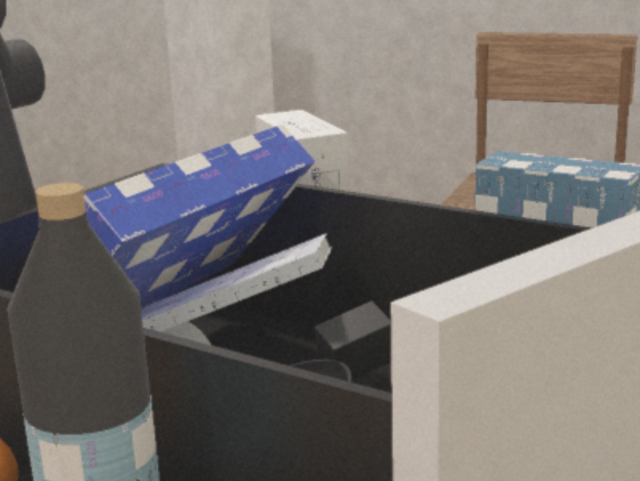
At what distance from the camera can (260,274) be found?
0.963 metres

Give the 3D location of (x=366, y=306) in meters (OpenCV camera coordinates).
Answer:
(0.042, 0.060, 0.969)

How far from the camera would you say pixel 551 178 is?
3.454 ft

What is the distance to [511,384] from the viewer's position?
1.096 feet

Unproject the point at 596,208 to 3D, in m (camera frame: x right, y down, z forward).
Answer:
(0.269, -0.031, 1.039)

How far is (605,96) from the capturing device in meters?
2.849

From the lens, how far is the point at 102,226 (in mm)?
909

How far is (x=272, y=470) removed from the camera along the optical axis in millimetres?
773

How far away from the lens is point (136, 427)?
0.715m

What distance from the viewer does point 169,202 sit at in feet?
3.163
